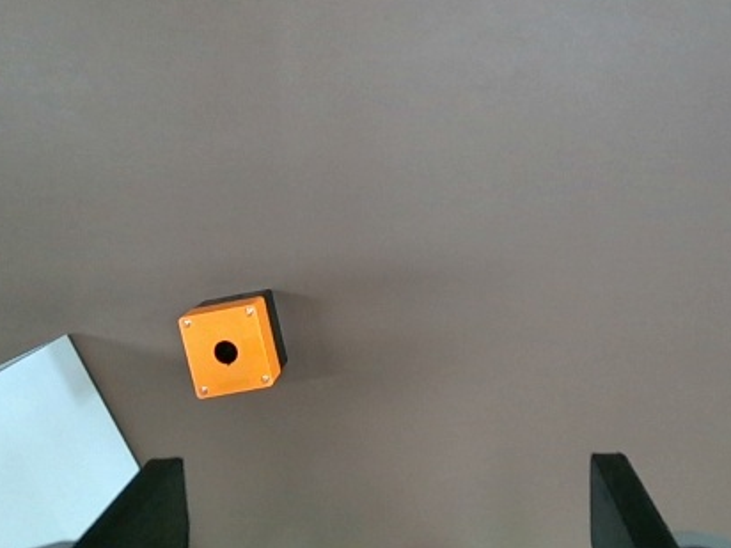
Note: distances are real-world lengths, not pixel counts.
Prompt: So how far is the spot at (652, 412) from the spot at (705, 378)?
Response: Close to 6.2 centimeters.

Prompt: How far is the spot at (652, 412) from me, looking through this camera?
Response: 67.0 centimeters, roughly.

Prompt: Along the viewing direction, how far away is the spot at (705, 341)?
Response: Roughly 64.9 centimeters.

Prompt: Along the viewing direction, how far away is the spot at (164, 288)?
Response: Roughly 70.0 centimeters from the viewpoint.

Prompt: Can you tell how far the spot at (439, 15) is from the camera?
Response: 61.4 centimeters.

